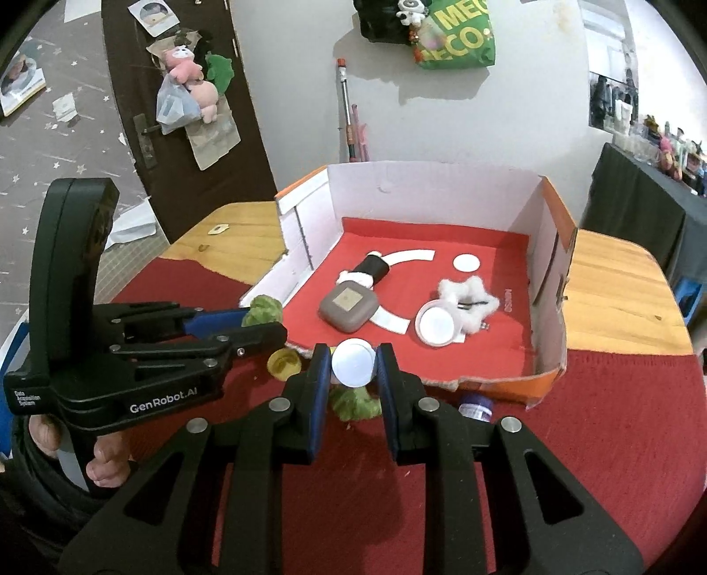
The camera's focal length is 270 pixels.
Question: Estimate depth: the spot at pixel (489, 181).
A) 579 millimeters
B) 264 millimeters
Answer: B) 264 millimeters

Question: Taking depth into account, what's the distance between the spot at pixel (130, 310) and the spot at pixel (366, 265)?
A) 237 millimeters
B) 128 millimeters
Answer: A) 237 millimeters

Question: camera to the spot at pixel (138, 263) distance pls
A) 218 millimeters
B) 437 millimeters
C) 875 millimeters
D) 109 millimeters
Answer: C) 875 millimeters

Question: Quick one: depth of the spot at pixel (380, 323)?
A) 85 millimeters
B) 149 millimeters
C) 259 millimeters
Answer: C) 259 millimeters

Question: From the camera, how far is the spot at pixel (342, 143)?
A) 591 millimeters
B) 1300 millimeters
C) 2856 millimeters
D) 269 millimeters
Answer: B) 1300 millimeters

Question: Find the depth of the spot at pixel (366, 265).
A) 191 millimeters
B) 303 millimeters
C) 76 millimeters
D) 120 millimeters
Answer: B) 303 millimeters

Question: When you look at this picture and think about how far things are from the camera, which would you say is nearer, the spot at pixel (395, 425) or the spot at pixel (130, 310)?
A) the spot at pixel (130, 310)
B) the spot at pixel (395, 425)
Answer: B) the spot at pixel (395, 425)

Question: Please compute the straight-line distance between the spot at pixel (138, 263) and the spot at pixel (380, 323).
A) 1101 millimeters
B) 659 millimeters
Answer: A) 1101 millimeters

